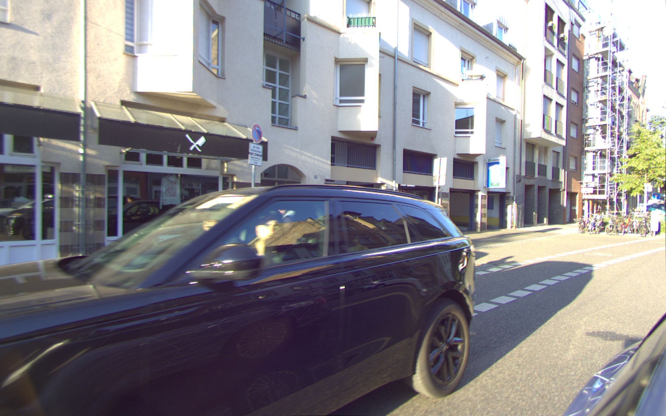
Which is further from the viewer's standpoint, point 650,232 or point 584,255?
point 650,232

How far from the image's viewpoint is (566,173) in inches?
1088

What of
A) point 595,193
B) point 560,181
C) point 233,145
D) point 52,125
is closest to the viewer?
point 52,125

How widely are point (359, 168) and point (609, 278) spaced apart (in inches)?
321

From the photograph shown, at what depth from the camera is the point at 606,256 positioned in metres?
10.4

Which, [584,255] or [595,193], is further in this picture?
[595,193]

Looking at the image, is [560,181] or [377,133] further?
[560,181]

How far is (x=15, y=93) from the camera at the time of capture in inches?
275

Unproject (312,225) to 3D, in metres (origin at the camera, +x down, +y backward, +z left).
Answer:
(0.23, -3.94, 0.18)

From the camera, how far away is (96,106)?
7720mm

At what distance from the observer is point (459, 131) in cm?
2051

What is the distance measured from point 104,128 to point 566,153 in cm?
3155

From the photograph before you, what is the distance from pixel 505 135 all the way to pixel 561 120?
6.33 metres

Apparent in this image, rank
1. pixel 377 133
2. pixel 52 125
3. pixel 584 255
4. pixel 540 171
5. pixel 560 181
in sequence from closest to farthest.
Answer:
pixel 52 125 → pixel 584 255 → pixel 377 133 → pixel 540 171 → pixel 560 181

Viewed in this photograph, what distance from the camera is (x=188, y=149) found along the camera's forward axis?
25.5ft

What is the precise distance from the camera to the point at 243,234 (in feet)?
11.1

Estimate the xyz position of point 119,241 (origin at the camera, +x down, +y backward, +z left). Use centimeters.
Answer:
(29, -278, 169)

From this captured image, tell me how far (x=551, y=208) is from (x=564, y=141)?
480 centimetres

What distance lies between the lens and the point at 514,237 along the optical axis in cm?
1601

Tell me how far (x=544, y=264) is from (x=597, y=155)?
28444 mm

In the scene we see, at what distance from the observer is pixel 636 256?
10.4 metres

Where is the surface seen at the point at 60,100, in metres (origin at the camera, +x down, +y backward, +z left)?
(-2.12, -7.34, 5.72)

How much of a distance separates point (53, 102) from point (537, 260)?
12596mm
